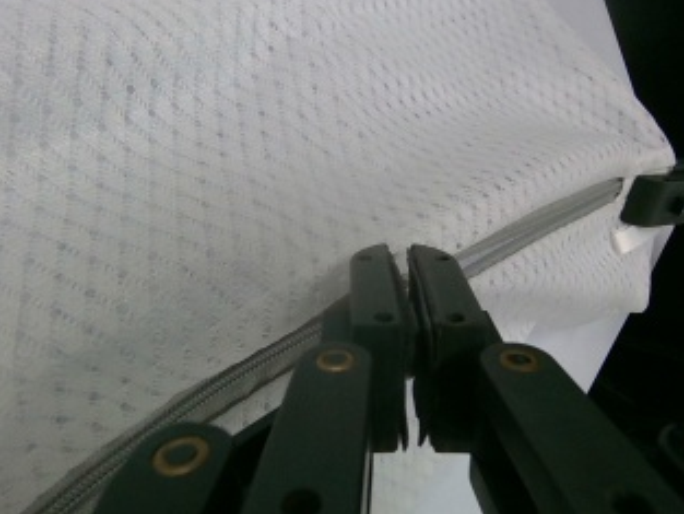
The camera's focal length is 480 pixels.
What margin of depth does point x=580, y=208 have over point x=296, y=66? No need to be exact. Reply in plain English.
Estimated 47 mm.

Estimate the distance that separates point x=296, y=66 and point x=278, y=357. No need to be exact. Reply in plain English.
Roughly 92 mm.

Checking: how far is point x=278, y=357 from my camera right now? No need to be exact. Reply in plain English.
Its depth is about 117 mm.

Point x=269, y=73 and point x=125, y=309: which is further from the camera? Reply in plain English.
Point x=269, y=73 sits farther back.

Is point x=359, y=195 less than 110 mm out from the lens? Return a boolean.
False

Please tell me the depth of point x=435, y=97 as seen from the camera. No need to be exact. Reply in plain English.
About 193 mm.

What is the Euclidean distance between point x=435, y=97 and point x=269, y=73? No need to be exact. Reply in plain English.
roughly 79 mm

